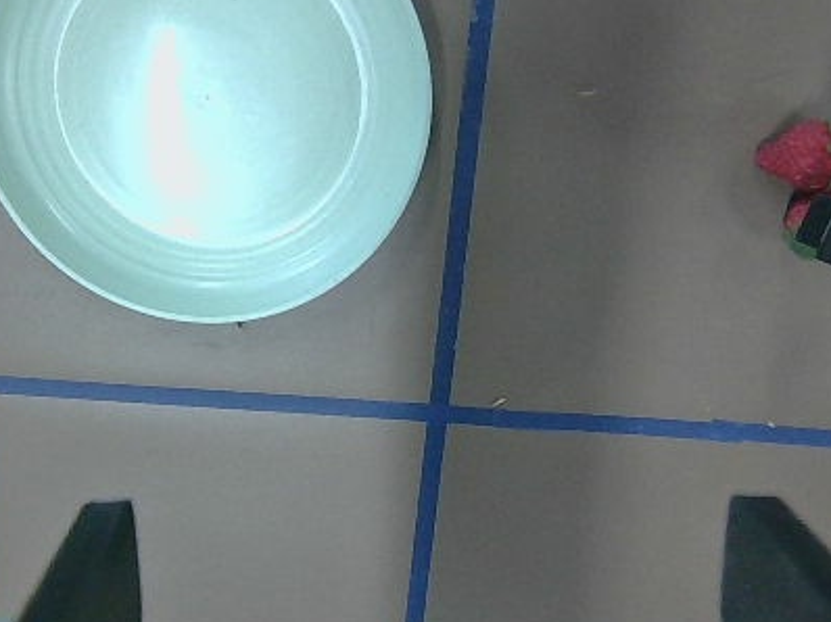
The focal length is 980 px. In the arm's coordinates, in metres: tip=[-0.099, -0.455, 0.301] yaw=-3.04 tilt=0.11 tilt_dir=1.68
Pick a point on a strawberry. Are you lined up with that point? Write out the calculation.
Strawberry: pixel (804, 157)
Spot straight below the gripper: (398, 171)
Error right in the picture ≈ 0.173 m
Error up in the picture ≈ 0.004 m
Picture right, in the arm's axes = (cos(yaw), sin(yaw)) = (cos(-3.04), sin(-3.04)) = (-0.995, -0.101)
Picture up, in the arm's axes = (-sin(yaw), cos(yaw)) = (0.101, -0.995)
Move = error right × picture right + error up × picture up = 0.173 × (-0.995, -0.101) + 0.004 × (0.101, -0.995) = (-0.172, -0.021) m
Target = tip + move = (-0.099, -0.455) + (-0.172, -0.021) = (-0.271, -0.476) m
Distance to move = √((-0.172)² + (-0.021)²) = 0.173 m
Lined up (within 0.02 m)? 0.173 ≥ 0.02, so no
